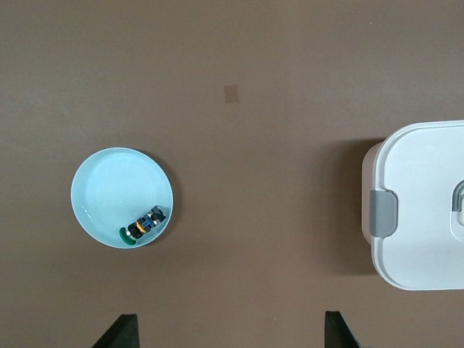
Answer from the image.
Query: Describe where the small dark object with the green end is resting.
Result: on the round plate
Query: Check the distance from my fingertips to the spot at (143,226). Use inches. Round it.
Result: Approx. 17 inches.
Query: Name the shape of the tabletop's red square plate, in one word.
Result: Round
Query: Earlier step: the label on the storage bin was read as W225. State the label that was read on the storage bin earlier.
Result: W225
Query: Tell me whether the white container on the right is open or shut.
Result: The white container is shut with its lid on.
